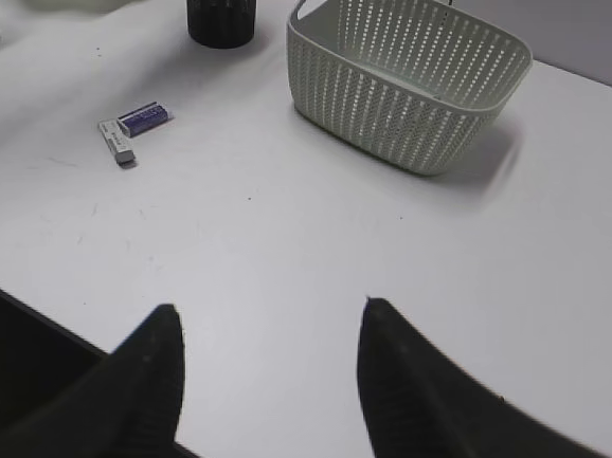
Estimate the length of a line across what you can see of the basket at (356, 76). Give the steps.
Physical size ≈ 19.7 cm
Opposite edges: (288, 21), (493, 118)
Size in the image = √((493 − 288)² + (118 − 21)²) = 227 px
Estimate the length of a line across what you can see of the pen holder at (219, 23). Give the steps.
Physical size ≈ 7.3 cm
Opposite edges: (189, 24), (254, 24)
Size in the image = 254 − 189 = 65 px
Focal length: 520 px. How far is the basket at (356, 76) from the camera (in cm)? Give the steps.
Depth = focal length × physical size / size in the image = 520 × 19.7 / 227 = 45.1 cm
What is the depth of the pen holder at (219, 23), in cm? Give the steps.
Depth = focal length × physical size / size in the image = 520 × 7.3 / 65 = 58.4 cm
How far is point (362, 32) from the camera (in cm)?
55.9
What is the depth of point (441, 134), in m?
0.429
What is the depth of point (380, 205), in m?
0.455
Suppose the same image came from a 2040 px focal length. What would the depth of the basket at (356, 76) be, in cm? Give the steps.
Depth = focal length × physical size / size in the image = 2040 × 19.7 / 227 = 177.0 cm
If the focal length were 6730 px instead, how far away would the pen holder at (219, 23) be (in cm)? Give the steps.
Depth = focal length × physical size / size in the image = 6730 × 7.3 / 65 = 755.8 cm
